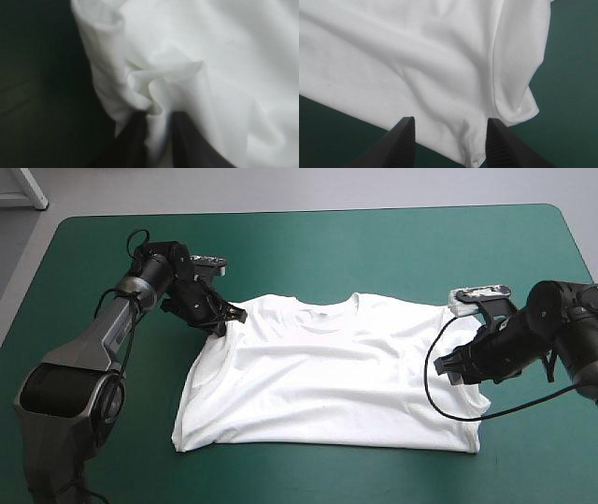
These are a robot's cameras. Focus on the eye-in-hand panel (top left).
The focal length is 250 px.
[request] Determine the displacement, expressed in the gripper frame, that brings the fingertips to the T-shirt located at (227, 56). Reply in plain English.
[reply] The TCP reaches the T-shirt located at (227, 56) after a tool-frame translation of 3.6 cm to the right, 2.8 cm up and 2.7 cm forward.
